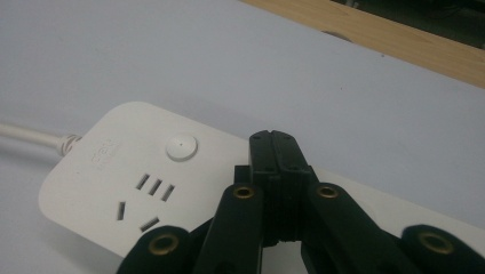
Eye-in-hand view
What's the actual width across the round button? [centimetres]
1.4 cm
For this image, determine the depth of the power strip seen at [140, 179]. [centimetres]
10.8 cm
